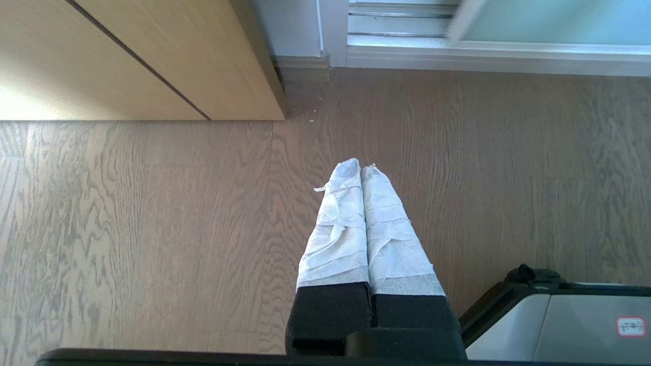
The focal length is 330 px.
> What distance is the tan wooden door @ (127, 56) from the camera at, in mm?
Its depth is about 435 millimeters.
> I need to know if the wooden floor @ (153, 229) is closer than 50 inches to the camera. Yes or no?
yes
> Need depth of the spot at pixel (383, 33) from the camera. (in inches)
That's 25.4 inches.
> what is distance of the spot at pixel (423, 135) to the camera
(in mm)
690 millimeters or so.
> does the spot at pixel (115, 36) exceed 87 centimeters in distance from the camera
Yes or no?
no
